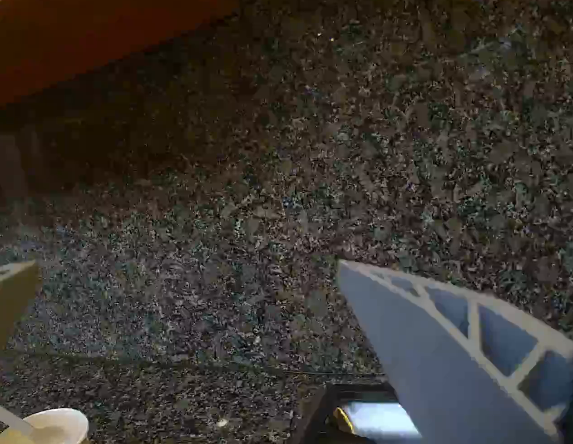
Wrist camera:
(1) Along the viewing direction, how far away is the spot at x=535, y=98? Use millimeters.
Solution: 433 mm
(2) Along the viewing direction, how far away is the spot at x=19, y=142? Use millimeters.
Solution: 647 mm
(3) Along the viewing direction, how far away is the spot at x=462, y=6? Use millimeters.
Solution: 425 mm
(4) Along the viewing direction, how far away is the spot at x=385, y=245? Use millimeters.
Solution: 518 mm
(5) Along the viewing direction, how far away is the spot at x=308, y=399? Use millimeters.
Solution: 542 mm
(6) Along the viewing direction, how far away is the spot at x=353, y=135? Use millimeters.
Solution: 493 mm
